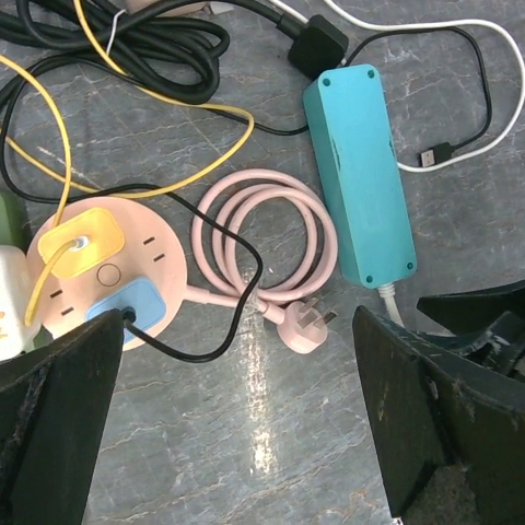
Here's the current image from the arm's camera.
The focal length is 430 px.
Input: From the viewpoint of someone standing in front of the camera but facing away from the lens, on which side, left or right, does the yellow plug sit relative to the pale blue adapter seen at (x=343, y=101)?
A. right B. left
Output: B
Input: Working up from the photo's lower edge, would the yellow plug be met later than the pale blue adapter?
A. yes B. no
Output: B
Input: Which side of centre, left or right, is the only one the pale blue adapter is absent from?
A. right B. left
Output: B
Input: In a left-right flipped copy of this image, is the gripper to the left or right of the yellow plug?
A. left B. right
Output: A
